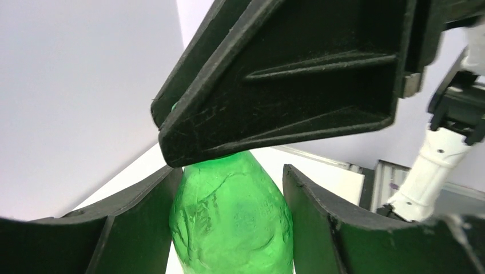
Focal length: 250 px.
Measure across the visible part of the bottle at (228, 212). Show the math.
Actual span ≈ 5.3 cm
Edge pixels: (170, 212), (289, 212)
Span in the image = 289 - 170 = 119 px
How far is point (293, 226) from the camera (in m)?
0.116
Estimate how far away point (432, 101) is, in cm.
37.0
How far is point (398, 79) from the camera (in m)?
0.075
